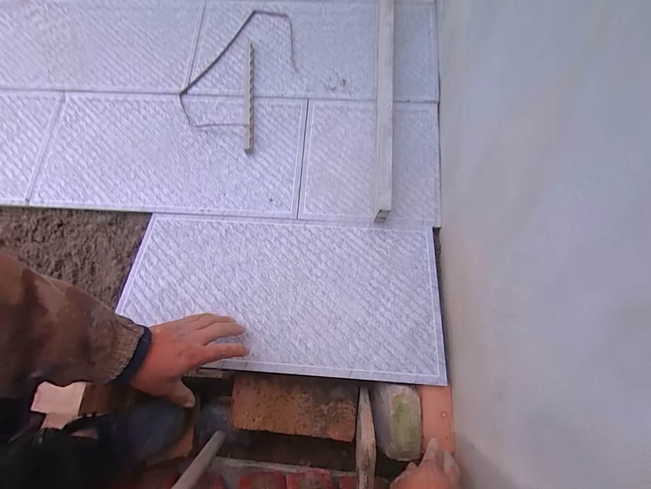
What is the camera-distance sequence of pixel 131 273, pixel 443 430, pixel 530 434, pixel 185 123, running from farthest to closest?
pixel 185 123, pixel 131 273, pixel 443 430, pixel 530 434

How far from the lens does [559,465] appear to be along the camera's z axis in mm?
256

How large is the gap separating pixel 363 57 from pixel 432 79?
178 mm

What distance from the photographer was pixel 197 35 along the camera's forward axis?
0.738m

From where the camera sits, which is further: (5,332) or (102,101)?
(102,101)

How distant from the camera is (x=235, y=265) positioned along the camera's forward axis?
1.919 feet

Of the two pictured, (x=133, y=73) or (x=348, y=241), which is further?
(x=133, y=73)

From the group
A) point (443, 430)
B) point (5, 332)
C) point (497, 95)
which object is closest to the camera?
point (5, 332)

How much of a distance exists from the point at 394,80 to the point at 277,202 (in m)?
0.389

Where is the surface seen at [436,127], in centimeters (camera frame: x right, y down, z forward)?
(25.1, -26.3, 66.9)

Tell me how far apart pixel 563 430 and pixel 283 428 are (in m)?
0.437

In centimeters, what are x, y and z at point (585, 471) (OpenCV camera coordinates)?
(20.2, 17.6, 23.0)

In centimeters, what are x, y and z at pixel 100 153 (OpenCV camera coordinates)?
(-51.0, -20.7, 67.4)

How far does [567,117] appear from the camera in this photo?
0.754 metres

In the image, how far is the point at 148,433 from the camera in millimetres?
613

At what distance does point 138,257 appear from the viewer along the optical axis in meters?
0.598

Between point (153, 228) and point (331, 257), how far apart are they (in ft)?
1.244

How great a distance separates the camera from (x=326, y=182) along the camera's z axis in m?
0.651

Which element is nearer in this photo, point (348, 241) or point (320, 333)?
point (320, 333)

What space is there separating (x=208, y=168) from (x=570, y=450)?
2.335 ft

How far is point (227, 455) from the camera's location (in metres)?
0.661

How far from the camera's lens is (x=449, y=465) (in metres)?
0.382

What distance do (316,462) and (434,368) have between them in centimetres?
37.7
